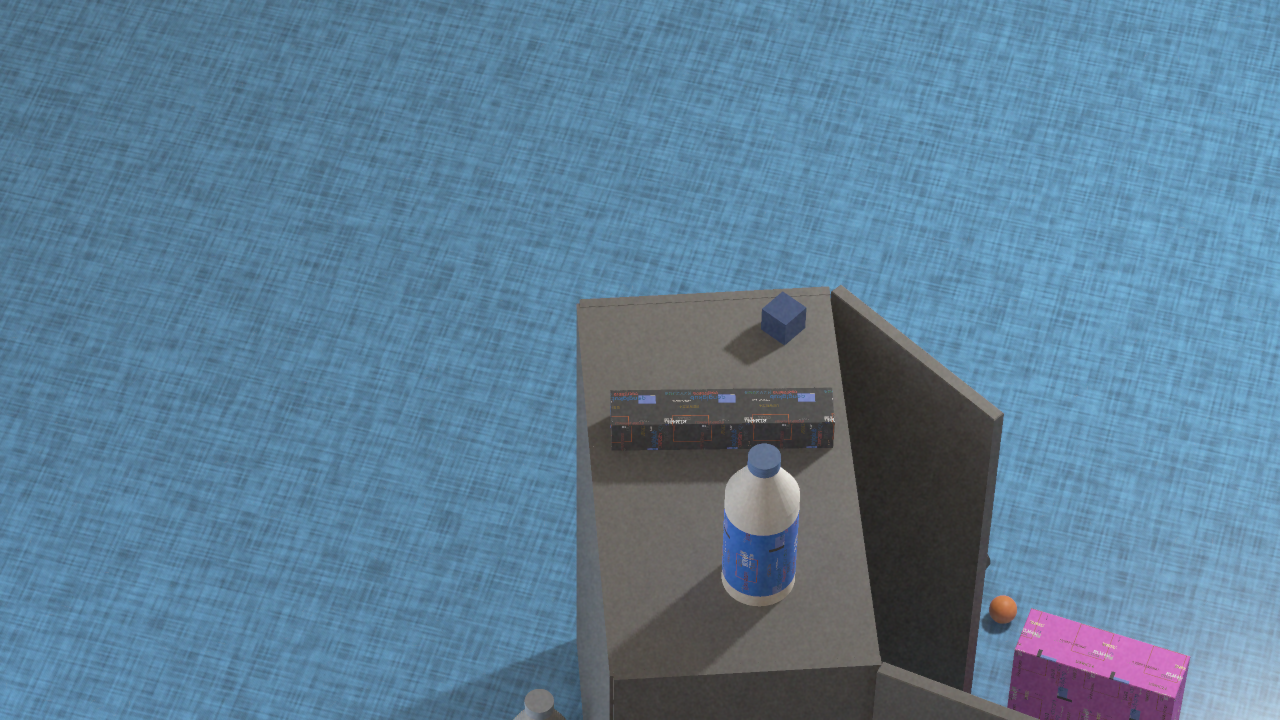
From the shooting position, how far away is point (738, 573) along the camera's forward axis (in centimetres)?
406.6

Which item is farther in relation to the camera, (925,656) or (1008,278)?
(1008,278)

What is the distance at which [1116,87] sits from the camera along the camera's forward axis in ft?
17.39

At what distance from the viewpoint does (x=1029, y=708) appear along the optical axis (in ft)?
14.91

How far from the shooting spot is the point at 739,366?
428.1 cm

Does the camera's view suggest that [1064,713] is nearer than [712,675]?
No

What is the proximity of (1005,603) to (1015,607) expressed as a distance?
0.01m

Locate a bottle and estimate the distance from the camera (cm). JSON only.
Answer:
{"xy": [760, 530], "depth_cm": 400.6}

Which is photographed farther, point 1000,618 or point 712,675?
point 1000,618

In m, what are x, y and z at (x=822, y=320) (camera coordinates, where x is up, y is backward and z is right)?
(0.039, -4.319, 0.180)

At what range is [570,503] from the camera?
488.4 centimetres

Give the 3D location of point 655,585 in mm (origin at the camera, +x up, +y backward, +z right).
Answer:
(-211, -4109, 15)

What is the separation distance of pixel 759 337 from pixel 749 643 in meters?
0.37

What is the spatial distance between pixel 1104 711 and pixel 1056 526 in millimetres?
409

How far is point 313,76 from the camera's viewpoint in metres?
5.30

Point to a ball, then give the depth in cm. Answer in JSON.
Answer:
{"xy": [1003, 609], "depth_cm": 476.1}

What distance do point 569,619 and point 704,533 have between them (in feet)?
2.16

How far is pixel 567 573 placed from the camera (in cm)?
482.1

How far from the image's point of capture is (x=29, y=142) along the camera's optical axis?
5.22 m
